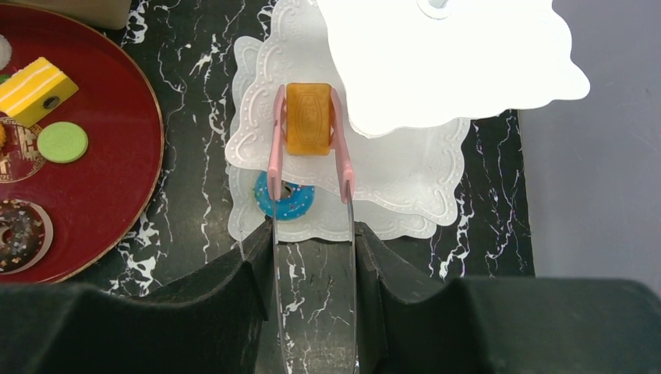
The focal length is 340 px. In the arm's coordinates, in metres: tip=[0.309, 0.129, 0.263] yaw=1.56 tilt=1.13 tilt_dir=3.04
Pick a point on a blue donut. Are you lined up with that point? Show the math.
Blue donut: pixel (292, 206)
Spot straight below the gripper: (278, 257)
Error right in the image: about 0.012 m
Error up in the image: about 0.053 m
Image right, in the arm's axes = (cos(yaw), sin(yaw)) = (cos(1.56), sin(1.56)) = (0.011, 1.000)
Image up, in the arm's axes = (-sin(yaw), cos(yaw)) = (-1.000, 0.011)
Move = error right * image right + error up * image up = 0.012 * (0.011, 1.000) + 0.053 * (-1.000, 0.011) = (-0.053, 0.013) m
Target = tip + move = (0.309, 0.129) + (-0.053, 0.013) = (0.256, 0.142) m
Distance to move = sqrt((-0.053)^2 + 0.013^2) = 0.055 m
Lined up (within 0.02 m)? 0.055 >= 0.02, so no
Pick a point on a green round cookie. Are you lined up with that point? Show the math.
Green round cookie: pixel (62, 136)
Spot straight below the gripper: (278, 257)
Error right in the image: about -0.228 m
Error up in the image: about 0.121 m
Image right, in the arm's axes = (cos(yaw), sin(yaw)) = (cos(1.56), sin(1.56)) = (0.011, 1.000)
Image up, in the arm's axes = (-sin(yaw), cos(yaw)) = (-1.000, 0.011)
Move = error right * image right + error up * image up = -0.228 * (0.011, 1.000) + 0.121 * (-1.000, 0.011) = (-0.124, -0.227) m
Target = tip + move = (0.309, 0.129) + (-0.124, -0.227) = (0.185, -0.098) m
Distance to move = sqrt((-0.124)^2 + (-0.227)^2) = 0.259 m
Lined up (within 0.02 m)? 0.259 >= 0.02, so no
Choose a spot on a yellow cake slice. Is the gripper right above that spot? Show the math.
Yellow cake slice: pixel (37, 89)
Spot straight below the gripper: (278, 257)
Error right in the image: about -0.246 m
Error up in the image: about 0.160 m
Image right, in the arm's axes = (cos(yaw), sin(yaw)) = (cos(1.56), sin(1.56)) = (0.011, 1.000)
Image up, in the arm's axes = (-sin(yaw), cos(yaw)) = (-1.000, 0.011)
Move = error right * image right + error up * image up = -0.246 * (0.011, 1.000) + 0.160 * (-1.000, 0.011) = (-0.163, -0.244) m
Target = tip + move = (0.309, 0.129) + (-0.163, -0.244) = (0.146, -0.115) m
Distance to move = sqrt((-0.163)^2 + (-0.244)^2) = 0.293 m
Lined up (within 0.02 m)? 0.293 >= 0.02, so no
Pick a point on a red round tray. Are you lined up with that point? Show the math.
Red round tray: pixel (93, 191)
Spot straight below the gripper: (278, 257)
Error right in the image: about -0.197 m
Error up in the image: about 0.066 m
Image right, in the arm's axes = (cos(yaw), sin(yaw)) = (cos(1.56), sin(1.56)) = (0.011, 1.000)
Image up, in the arm's axes = (-sin(yaw), cos(yaw)) = (-1.000, 0.011)
Move = error right * image right + error up * image up = -0.197 * (0.011, 1.000) + 0.066 * (-1.000, 0.011) = (-0.068, -0.196) m
Target = tip + move = (0.309, 0.129) + (-0.068, -0.196) = (0.241, -0.067) m
Distance to move = sqrt((-0.068)^2 + (-0.196)^2) = 0.207 m
Lined up (within 0.02 m)? 0.207 >= 0.02, so no
